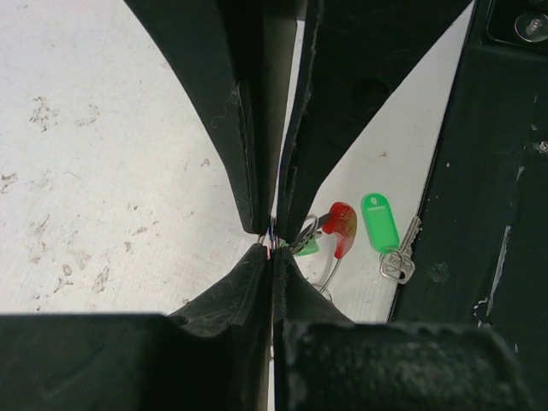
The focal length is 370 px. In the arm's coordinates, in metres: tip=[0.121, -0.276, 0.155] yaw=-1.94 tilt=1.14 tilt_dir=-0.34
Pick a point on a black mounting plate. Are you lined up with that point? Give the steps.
Black mounting plate: at (523, 215)
Where the gripper would land, going straight down: (294, 278)
Offset right in the image ≈ 0.177 m
Offset up in the image ≈ 0.047 m
Image right, in the arm's axes = (cos(yaw), sin(yaw)) = (cos(-1.94), sin(-1.94)) = (-0.361, -0.933)
Image up, in the arm's axes = (-sin(yaw), cos(yaw)) = (0.933, -0.361)
Move = offset right × image right + offset up × image up = 0.177 × (-0.361, -0.933) + 0.047 × (0.933, -0.361) = (-0.020, -0.182) m
Goal = tip + move = (0.121, -0.276) + (-0.020, -0.182) = (0.101, -0.458) m
Distance to move = √((-0.020)² + (-0.182)²) = 0.183 m
Lined up (within 0.02 m)? 0.183 ≥ 0.02, so no
